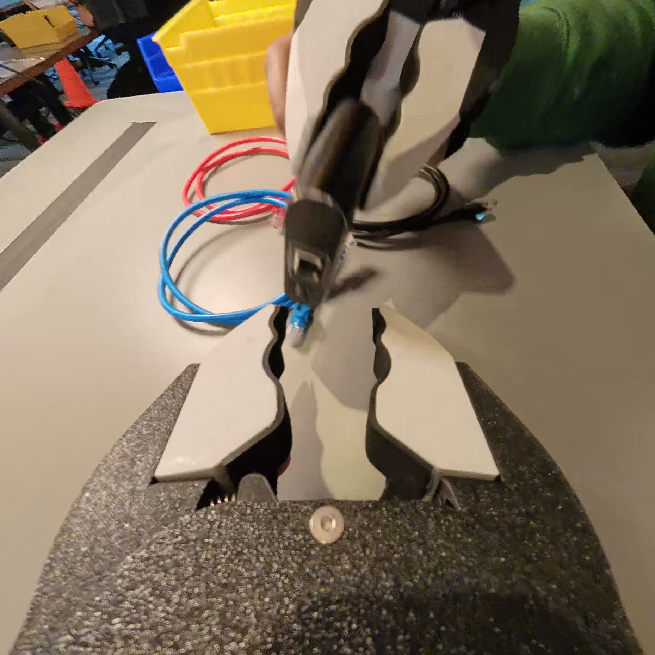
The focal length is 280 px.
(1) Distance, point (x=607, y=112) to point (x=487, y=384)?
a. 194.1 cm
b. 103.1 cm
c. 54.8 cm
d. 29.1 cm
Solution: d
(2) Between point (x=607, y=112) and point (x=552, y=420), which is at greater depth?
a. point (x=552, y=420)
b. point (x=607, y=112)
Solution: b
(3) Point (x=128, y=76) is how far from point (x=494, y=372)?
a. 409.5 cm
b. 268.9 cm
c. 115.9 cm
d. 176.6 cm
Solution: b
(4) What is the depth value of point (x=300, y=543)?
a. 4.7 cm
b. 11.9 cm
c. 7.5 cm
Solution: a
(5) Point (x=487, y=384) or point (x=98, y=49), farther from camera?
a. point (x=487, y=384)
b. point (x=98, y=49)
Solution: b
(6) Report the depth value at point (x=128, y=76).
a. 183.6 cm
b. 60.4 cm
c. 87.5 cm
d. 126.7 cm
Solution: a
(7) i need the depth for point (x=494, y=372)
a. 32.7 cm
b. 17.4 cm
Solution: b
